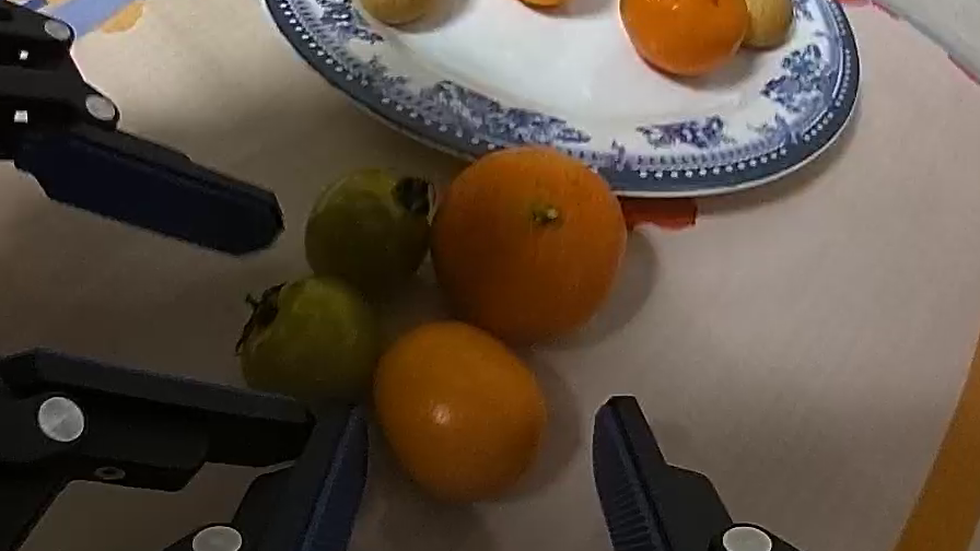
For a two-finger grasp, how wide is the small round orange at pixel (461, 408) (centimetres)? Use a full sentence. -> The real-world width of the small round orange at pixel (461, 408) is close to 3.6 cm.
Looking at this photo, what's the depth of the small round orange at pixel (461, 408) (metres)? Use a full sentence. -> The small round orange at pixel (461, 408) lies at roughly 0.117 m from the camera.
